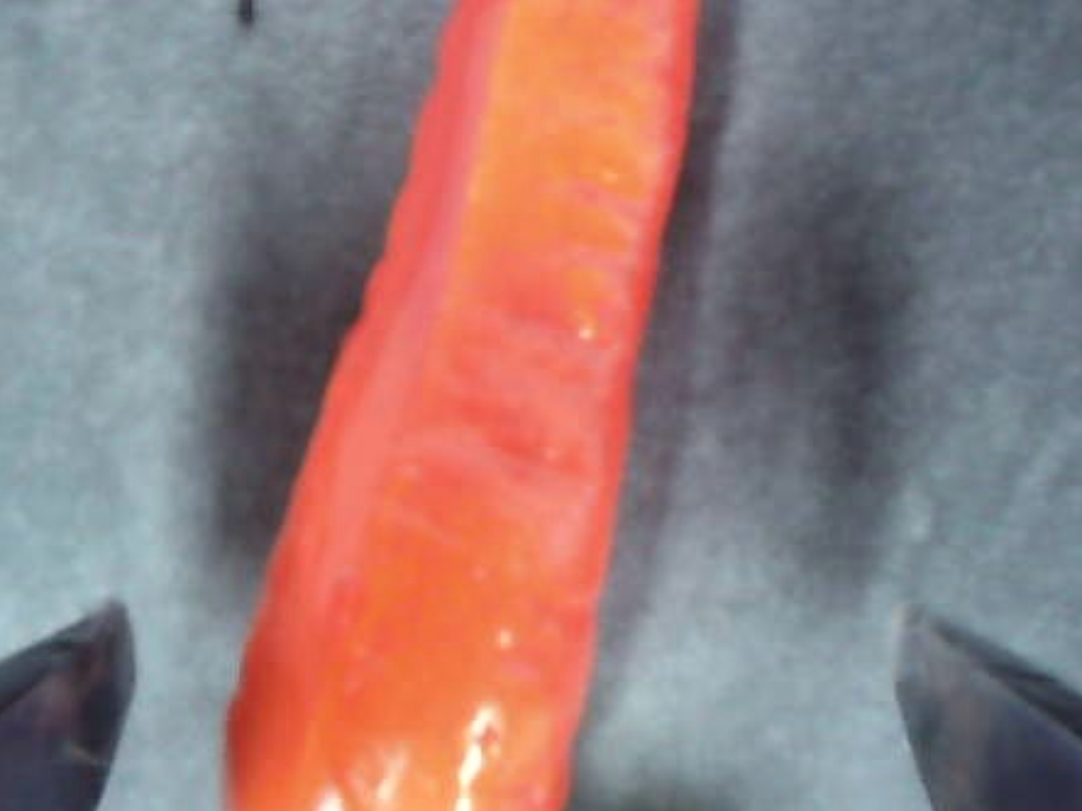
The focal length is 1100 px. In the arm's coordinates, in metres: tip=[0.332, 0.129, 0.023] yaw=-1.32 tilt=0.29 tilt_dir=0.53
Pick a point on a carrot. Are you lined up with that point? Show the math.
Carrot: pixel (411, 694)
Where the gripper would land: (519, 636)
Gap right in the picture ≈ -0.009 m
Gap up in the picture ≈ 0.000 m
Picture right, in the arm's axes = (cos(yaw), sin(yaw)) = (cos(-1.32), sin(-1.32)) = (0.248, -0.969)
Picture up, in the arm's axes = (-sin(yaw), cos(yaw)) = (0.969, 0.248)
Move = gap right · picture right + gap up · picture up = -0.009 · (0.248, -0.969) + 0.000 · (0.969, 0.248) = (-0.002, 0.009) m
New position = tip + move = (0.332, 0.129) + (-0.002, 0.009) = (0.330, 0.138) m
Length of the move = √((-0.002)² + 0.009²) = 0.009 m
Lined up (within 0.02 m)? 0.009 < 0.02, so yes
